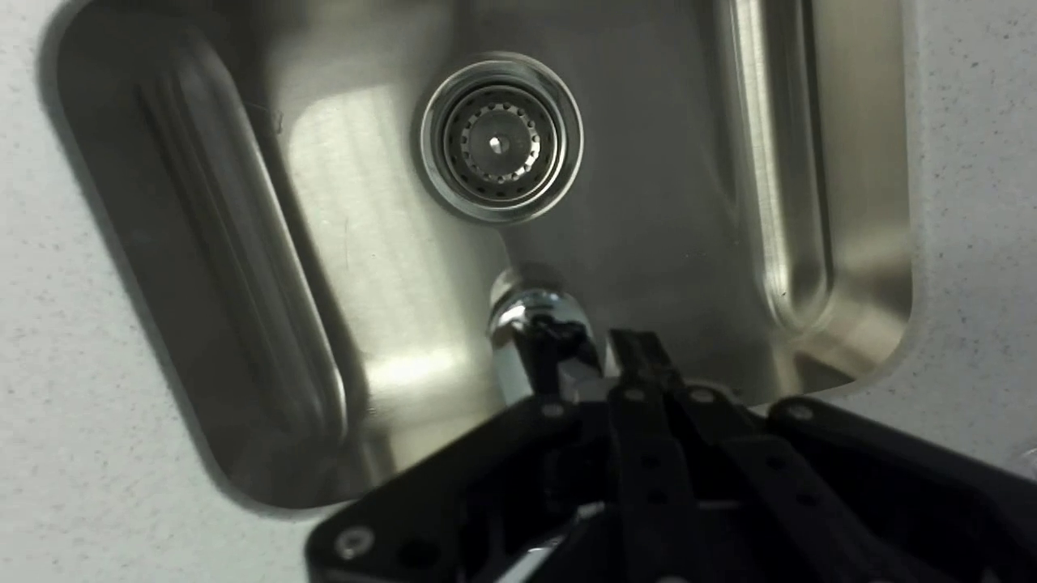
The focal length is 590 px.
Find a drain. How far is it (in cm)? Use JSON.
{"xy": [502, 128], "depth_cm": 43.4}
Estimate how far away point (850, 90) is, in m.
0.342
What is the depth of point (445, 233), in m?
0.444
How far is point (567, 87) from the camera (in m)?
0.420
